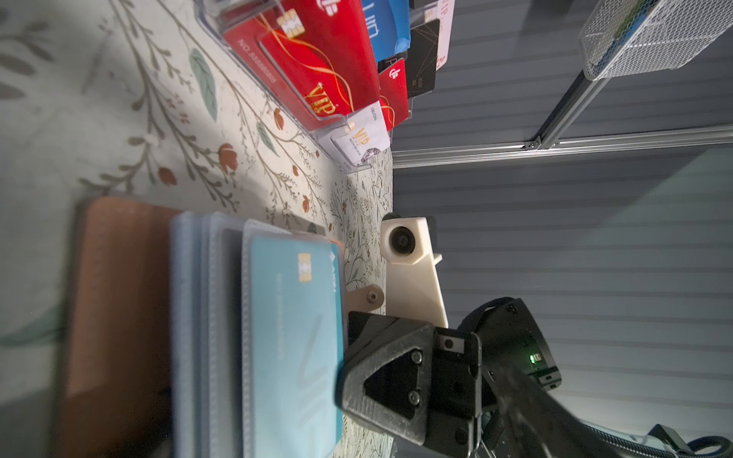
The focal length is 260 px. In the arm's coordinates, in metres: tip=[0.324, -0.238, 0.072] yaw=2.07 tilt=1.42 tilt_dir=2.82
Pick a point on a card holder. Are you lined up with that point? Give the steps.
Card holder: pixel (118, 309)
Going straight down, the gripper lands at: (289, 374)
Gap right in the picture ≈ -0.045 m
Gap up in the picture ≈ 0.024 m
Picture right, in the arm's axes = (cos(yaw), sin(yaw)) = (cos(2.07), sin(2.07)) = (-0.479, 0.878)
Picture up, in the arm's axes = (-sin(yaw), cos(yaw)) = (-0.878, -0.479)
Move = gap right * picture right + gap up * picture up = -0.045 * (-0.479, 0.878) + 0.024 * (-0.878, -0.479) = (0.000, -0.051) m
New position = tip + move = (0.324, -0.238) + (0.000, -0.051) = (0.324, -0.289) m
Length of the move = sqrt(0.000^2 + (-0.051)^2) = 0.051 m
Lined up (within 0.02 m)? 0.051 >= 0.02, so no
